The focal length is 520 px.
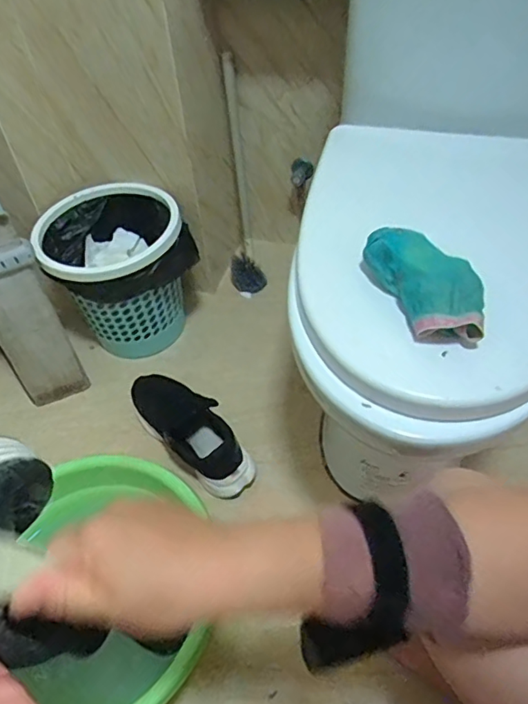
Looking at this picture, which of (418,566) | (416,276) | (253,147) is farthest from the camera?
(253,147)

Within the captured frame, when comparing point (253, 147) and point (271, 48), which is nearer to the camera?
point (271, 48)

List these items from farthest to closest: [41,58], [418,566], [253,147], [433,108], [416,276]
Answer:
[253,147]
[433,108]
[41,58]
[416,276]
[418,566]

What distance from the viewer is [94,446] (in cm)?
99.9

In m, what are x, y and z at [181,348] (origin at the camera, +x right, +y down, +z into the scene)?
(-0.174, -0.007, 1.100)

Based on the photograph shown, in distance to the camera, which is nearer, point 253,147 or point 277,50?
point 277,50

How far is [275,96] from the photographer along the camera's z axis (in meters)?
1.021

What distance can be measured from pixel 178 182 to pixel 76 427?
1.671ft

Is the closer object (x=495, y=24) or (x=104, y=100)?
(x=495, y=24)

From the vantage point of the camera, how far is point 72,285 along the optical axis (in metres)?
0.932

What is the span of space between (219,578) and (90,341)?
0.907m

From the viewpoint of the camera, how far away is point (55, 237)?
98.2 cm

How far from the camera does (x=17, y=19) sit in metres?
0.825

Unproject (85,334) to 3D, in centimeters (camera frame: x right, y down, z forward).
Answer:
(-39.3, -3.8, 115.9)

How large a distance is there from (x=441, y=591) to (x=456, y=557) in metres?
0.021

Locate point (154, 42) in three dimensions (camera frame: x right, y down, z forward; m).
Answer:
(-0.171, -0.482, 0.814)

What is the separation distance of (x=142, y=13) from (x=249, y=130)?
33.9 centimetres

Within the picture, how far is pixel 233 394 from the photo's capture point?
101.7 cm

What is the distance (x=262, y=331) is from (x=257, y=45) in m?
0.538

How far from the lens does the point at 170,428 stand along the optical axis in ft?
3.124

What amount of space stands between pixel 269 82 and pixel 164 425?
0.680m

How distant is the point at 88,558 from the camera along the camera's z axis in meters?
0.314

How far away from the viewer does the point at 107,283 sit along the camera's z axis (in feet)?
3.057
